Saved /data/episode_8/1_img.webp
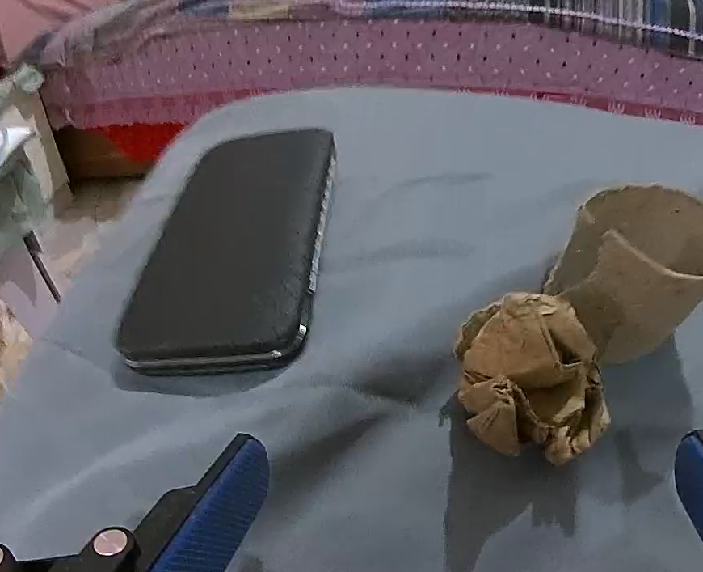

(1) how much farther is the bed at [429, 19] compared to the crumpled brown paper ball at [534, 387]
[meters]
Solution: 0.718 metres
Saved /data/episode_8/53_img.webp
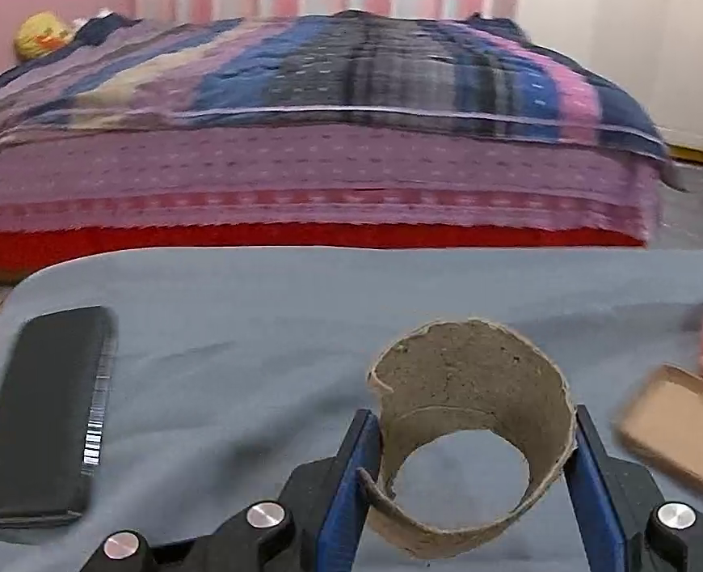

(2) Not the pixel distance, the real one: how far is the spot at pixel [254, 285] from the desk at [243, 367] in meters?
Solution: 0.080 metres
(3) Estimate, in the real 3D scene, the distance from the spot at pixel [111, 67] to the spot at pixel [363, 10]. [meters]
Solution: 1.752 metres
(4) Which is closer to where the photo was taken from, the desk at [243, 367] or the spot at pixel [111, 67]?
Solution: the desk at [243, 367]
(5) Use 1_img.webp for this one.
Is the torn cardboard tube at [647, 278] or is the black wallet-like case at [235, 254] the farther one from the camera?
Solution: the black wallet-like case
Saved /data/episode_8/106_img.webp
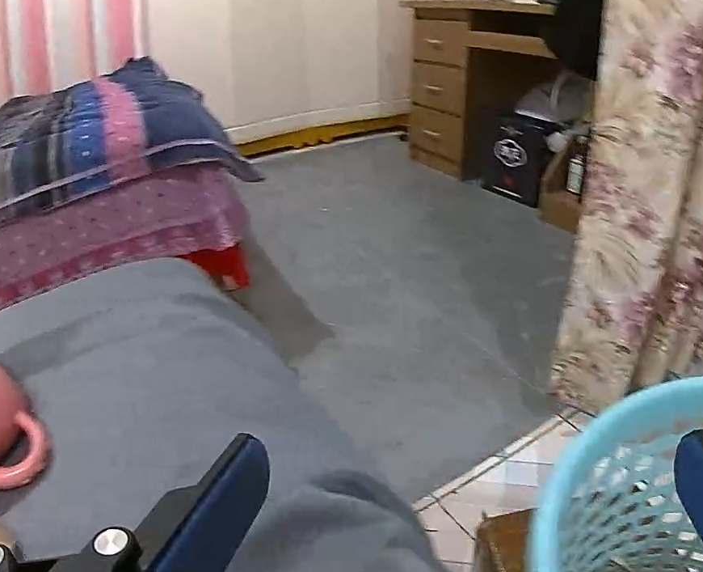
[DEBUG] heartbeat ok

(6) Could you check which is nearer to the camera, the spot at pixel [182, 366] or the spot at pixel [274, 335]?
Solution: the spot at pixel [182, 366]
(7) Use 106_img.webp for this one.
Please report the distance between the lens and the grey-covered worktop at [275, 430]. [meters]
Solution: 0.257 metres
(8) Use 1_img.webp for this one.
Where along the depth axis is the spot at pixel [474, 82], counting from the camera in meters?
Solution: 0.892 metres
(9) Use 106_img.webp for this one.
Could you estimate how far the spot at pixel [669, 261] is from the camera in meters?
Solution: 0.617 metres
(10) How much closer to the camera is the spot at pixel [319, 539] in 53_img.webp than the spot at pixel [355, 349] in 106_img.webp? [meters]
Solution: 1.051 metres
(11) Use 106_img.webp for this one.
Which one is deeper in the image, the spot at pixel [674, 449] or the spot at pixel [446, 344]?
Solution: the spot at pixel [446, 344]
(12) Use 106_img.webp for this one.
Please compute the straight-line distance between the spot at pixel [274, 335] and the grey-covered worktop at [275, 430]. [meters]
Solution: 0.942 metres
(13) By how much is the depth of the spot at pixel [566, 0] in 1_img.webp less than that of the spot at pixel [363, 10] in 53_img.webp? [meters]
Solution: 1.784 metres
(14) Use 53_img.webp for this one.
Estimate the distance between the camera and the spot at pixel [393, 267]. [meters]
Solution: 0.368 metres
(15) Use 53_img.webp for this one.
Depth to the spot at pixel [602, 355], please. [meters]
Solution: 0.280 metres
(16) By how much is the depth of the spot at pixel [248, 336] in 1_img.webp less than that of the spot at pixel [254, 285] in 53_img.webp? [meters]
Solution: 0.174 metres
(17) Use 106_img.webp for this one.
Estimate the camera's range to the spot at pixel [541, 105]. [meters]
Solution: 1.716 metres
